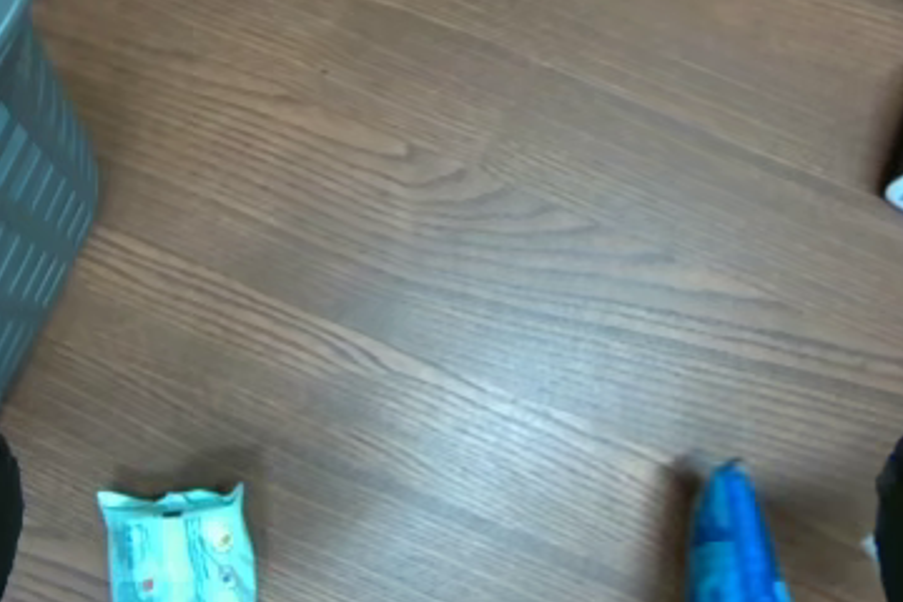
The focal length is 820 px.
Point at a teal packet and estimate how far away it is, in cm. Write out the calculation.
Position in the image: (174, 538)
Opposite edges: (111, 569), (254, 564)
Span in the image = √((254 - 111)² + (569 - 564)²) = 143 px
Actual span ≈ 7.2 cm
Distance from the camera = focal length · actual span / span in the image = 820 · 7.2 / 143 = 41.3 cm
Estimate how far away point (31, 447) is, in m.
0.444
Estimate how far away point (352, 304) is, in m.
0.488
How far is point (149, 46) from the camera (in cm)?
51.7
